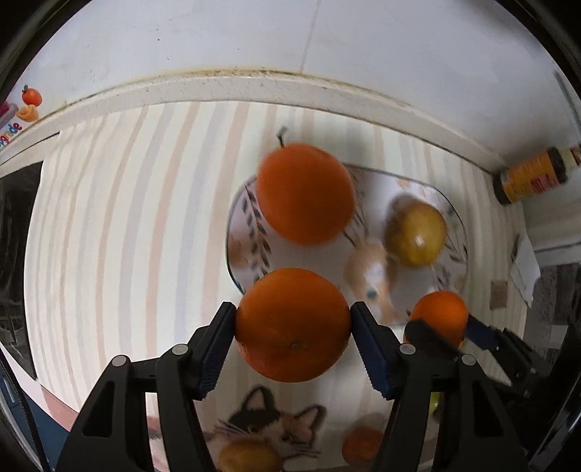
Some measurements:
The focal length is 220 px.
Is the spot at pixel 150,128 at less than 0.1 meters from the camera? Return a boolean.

False

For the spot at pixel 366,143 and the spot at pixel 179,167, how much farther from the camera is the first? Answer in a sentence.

The spot at pixel 366,143 sits 0.034 meters further back.

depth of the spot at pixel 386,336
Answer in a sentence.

It's 0.084 meters away.

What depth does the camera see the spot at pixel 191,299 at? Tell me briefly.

0.204 meters, roughly.

